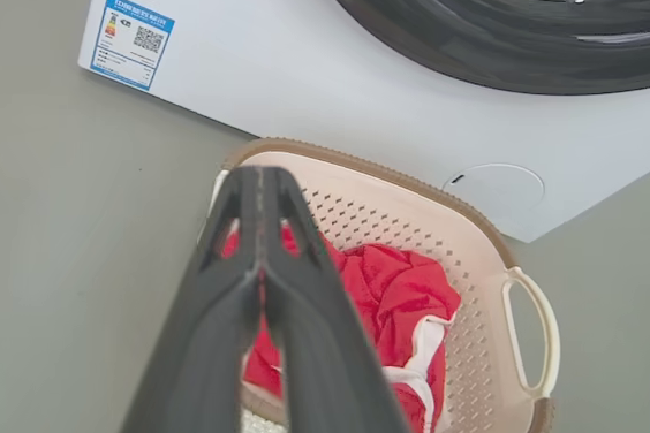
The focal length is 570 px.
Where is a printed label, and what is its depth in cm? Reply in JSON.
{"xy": [135, 31], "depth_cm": 59.9}
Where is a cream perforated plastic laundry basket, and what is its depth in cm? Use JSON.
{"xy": [376, 206], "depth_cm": 59.1}
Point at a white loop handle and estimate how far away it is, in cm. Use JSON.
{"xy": [544, 385], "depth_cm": 45.9}
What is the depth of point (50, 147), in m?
0.596
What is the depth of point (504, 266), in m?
0.546
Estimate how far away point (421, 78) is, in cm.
57.4
